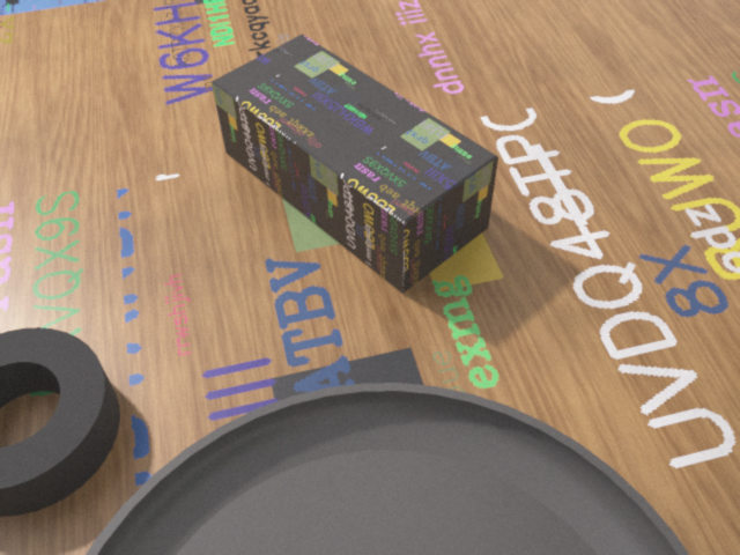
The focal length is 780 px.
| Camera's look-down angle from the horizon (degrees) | 50° |
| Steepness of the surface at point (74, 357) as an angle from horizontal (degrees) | 0° |
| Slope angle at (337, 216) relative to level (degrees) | 90° |
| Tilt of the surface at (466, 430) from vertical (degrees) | 58° |
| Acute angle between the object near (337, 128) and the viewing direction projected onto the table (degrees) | 42° |
